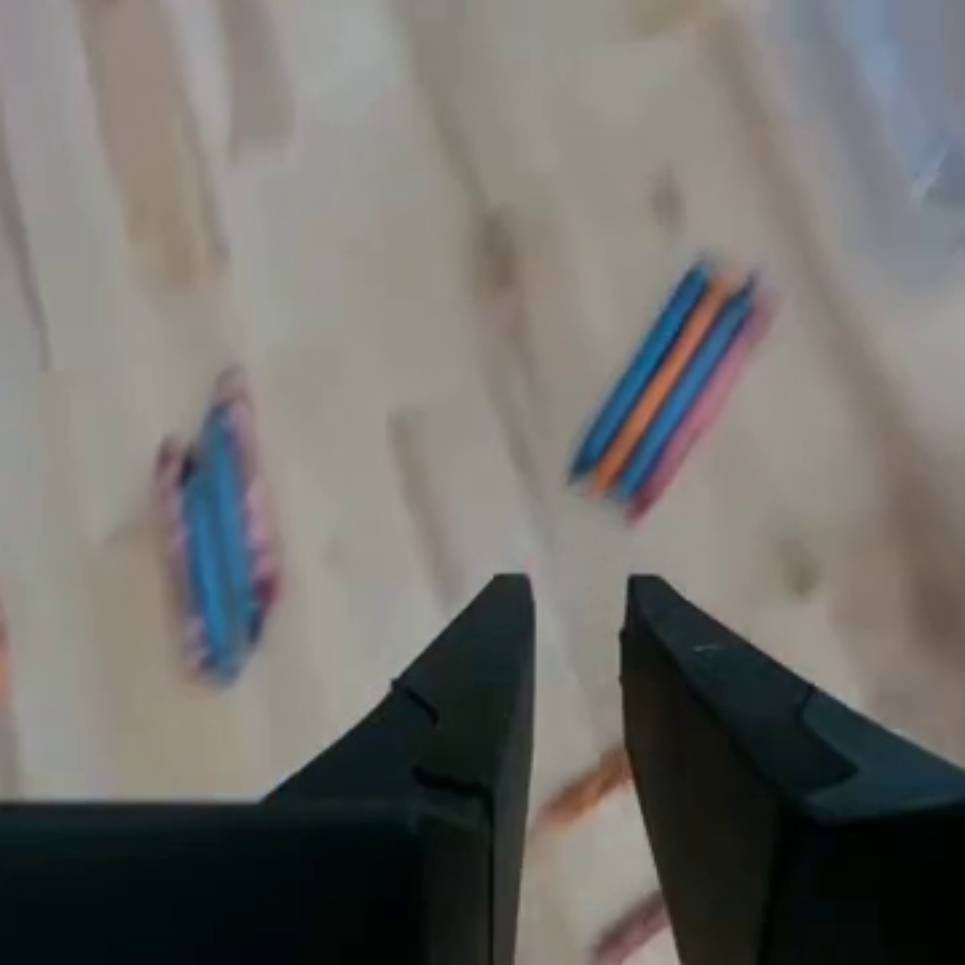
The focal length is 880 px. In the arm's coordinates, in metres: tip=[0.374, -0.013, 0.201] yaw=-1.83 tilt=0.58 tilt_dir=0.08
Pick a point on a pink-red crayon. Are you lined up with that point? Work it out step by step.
Pink-red crayon: at (714, 400)
Spot straight below the gripper: (666, 640)
Gap right in the image ≈ 0.019 m
Gap up in the image ≈ 0.084 m
Image right, in the arm's axes = (cos(yaw), sin(yaw)) = (cos(-1.83), sin(-1.83)) = (-0.256, -0.967)
Image up, in the arm's axes = (-sin(yaw), cos(yaw)) = (0.967, -0.256)
Move = gap right × image right + gap up × image up = 0.019 × (-0.256, -0.967) + 0.084 × (0.967, -0.256) = (0.076, -0.040) m
New position = tip + move = (0.374, -0.013) + (0.076, -0.040) = (0.450, -0.053) m
Length of the move = √(0.076² + (-0.040)²) = 0.086 m
Lined up (within 0.02 m)? 0.086 ≥ 0.02, so no
